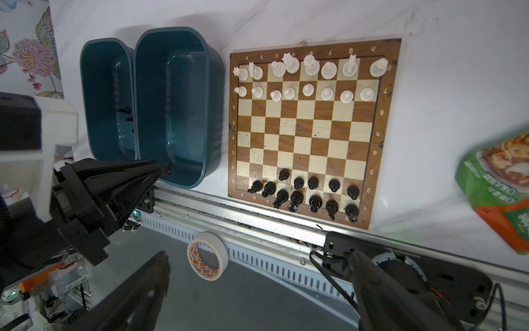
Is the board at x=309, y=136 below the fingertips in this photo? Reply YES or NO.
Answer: NO
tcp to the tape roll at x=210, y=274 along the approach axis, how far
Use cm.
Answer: 19.5cm
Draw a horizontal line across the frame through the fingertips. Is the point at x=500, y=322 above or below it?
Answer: Below
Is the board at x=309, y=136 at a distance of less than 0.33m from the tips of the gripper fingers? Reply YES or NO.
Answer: YES
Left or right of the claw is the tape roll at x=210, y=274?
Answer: Left
